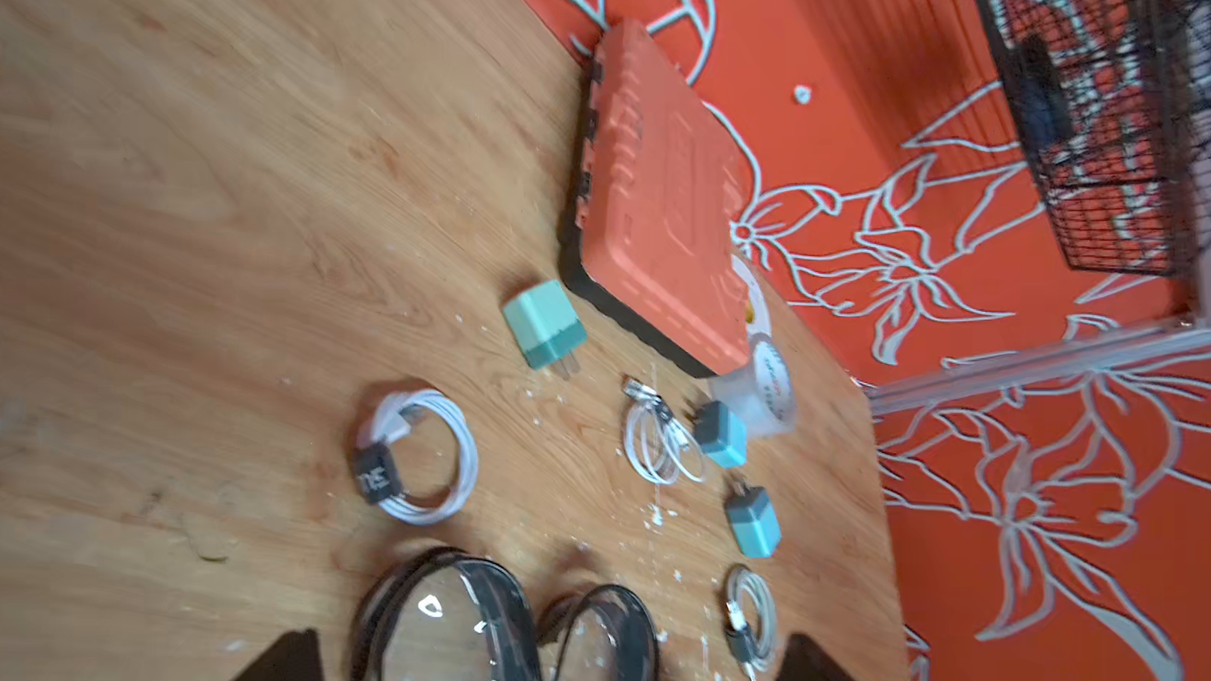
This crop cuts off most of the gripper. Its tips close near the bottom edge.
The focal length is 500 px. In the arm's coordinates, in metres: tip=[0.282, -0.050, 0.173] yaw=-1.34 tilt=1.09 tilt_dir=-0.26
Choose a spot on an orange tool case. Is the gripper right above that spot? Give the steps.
Orange tool case: pixel (658, 192)
Where the gripper would land: (296, 638)
Gap right in the picture ≈ 0.187 m
Gap up in the picture ≈ 0.289 m
Picture right, in the arm's axes = (cos(yaw), sin(yaw)) = (cos(-1.34), sin(-1.34)) = (0.229, -0.973)
Picture up, in the arm's axes = (-sin(yaw), cos(yaw)) = (0.973, 0.229)
Move = gap right × picture right + gap up × picture up = 0.187 × (0.229, -0.973) + 0.289 × (0.973, 0.229) = (0.324, -0.116) m
New position = tip + move = (0.282, -0.050) + (0.324, -0.116) = (0.606, -0.166) m
Length of the move = √(0.324² + (-0.116)²) = 0.344 m
Lined up (within 0.02 m)? 0.344 ≥ 0.02, so no
